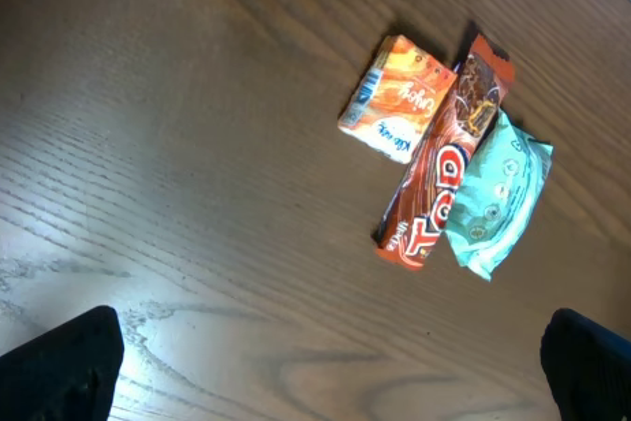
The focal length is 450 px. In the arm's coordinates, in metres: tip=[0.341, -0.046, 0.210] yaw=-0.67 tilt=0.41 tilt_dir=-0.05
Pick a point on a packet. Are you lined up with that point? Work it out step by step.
Packet: pixel (418, 209)
Where the gripper would land: (217, 157)
Offset right in the image ≈ 0.142 m
Offset up in the image ≈ -0.043 m
Image right, in the arm's axes = (cos(yaw), sin(yaw)) = (cos(-0.67), sin(-0.67)) = (0.784, -0.621)
Image up, in the arm's axes = (-sin(yaw), cos(yaw)) = (0.621, 0.784)
Move = offset right × image right + offset up × image up = 0.142 × (0.784, -0.621) + (-0.043) × (0.621, 0.784) = (0.085, -0.122) m
Target = tip + move = (0.341, -0.046) + (0.085, -0.122) = (0.426, -0.168) m
Length of the move = √(0.085² + (-0.122)²) = 0.149 m
Lined up (within 0.02 m)? 0.149 ≥ 0.02, so no
